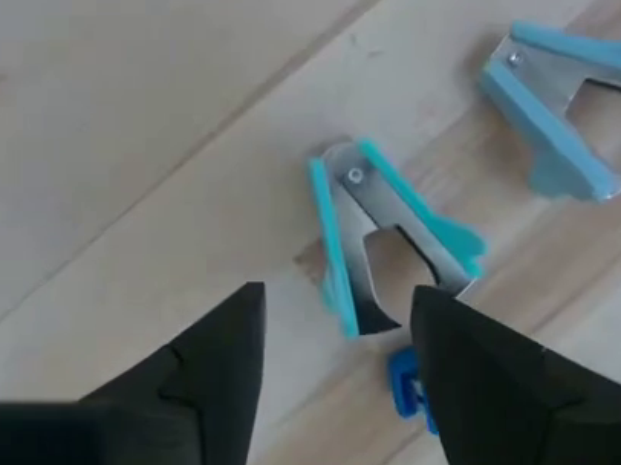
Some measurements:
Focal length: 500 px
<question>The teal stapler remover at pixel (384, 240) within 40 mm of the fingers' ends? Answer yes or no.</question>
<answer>No.</answer>
